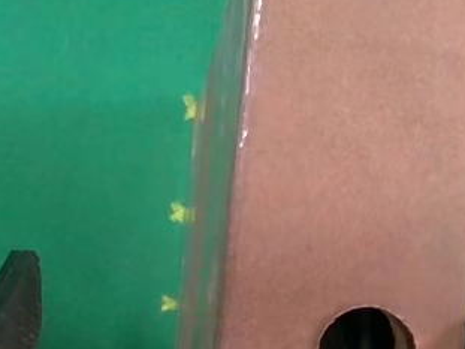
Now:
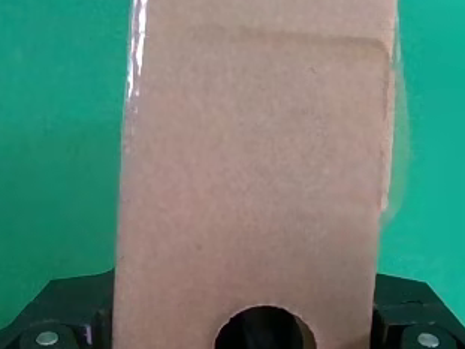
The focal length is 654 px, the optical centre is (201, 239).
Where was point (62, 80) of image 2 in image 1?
[116, 55]
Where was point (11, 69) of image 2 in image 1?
[62, 41]
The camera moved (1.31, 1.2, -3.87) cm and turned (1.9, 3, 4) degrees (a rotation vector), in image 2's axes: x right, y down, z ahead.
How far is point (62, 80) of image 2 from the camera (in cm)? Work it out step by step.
Same point in image 1: (116, 55)
Lens distortion: small
With the camera's turn undone = (116, 55) rotated by (-1.9, -3, -4) degrees = (70, 84)
Parallax in x = 70 - 62 = 8 px, too small to triangulate
Estimated depth ≈ 41.6 cm
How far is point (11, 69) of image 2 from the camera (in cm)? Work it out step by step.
Same point in image 1: (62, 41)
Lens distortion: small
With the camera's turn undone = (62, 41) rotated by (-1.9, -3, -4) degrees = (14, 73)
Parallax in y = 73 - 69 = 4 px, too small to triangulate
Estimated depth ≈ 41.6 cm
